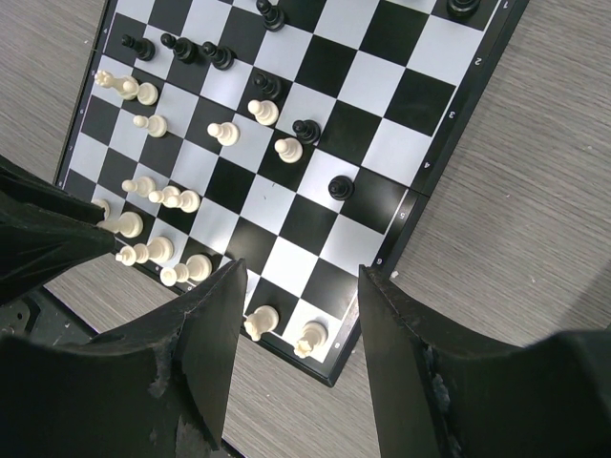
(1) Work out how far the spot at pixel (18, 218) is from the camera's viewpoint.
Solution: Somewhere near 17.5cm.
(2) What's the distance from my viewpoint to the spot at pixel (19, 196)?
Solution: Close to 20.5cm.
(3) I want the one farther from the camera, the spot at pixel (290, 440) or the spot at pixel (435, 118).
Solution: The spot at pixel (290, 440) is further away.
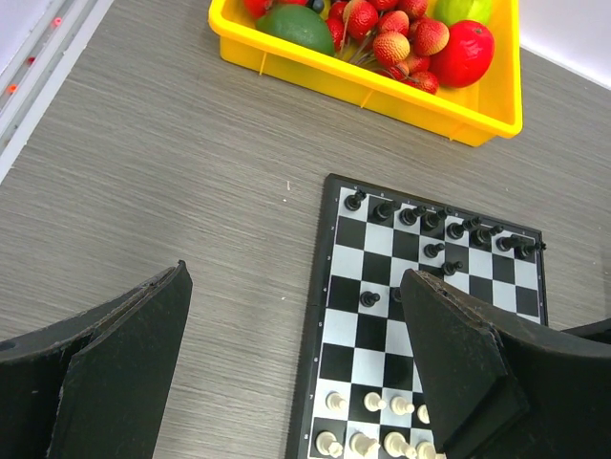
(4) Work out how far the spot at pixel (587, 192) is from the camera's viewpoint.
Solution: Somewhere near 52.1cm.
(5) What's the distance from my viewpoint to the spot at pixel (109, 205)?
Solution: Close to 34.0cm.
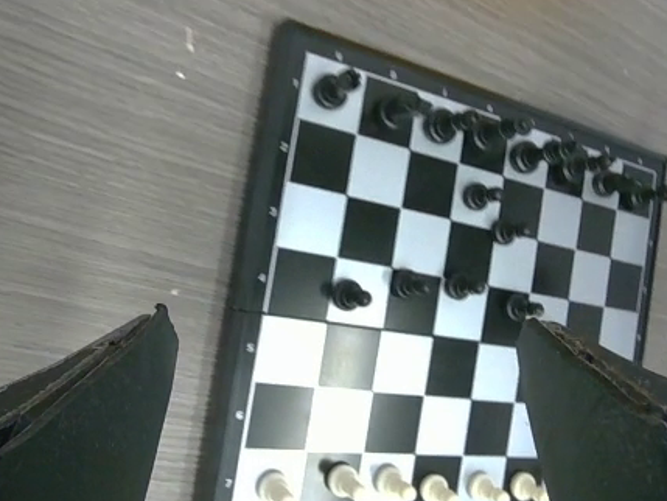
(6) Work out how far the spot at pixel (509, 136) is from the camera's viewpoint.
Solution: Somewhere near 31.1cm.
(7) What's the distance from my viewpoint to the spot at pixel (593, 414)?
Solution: Close to 10.3cm.
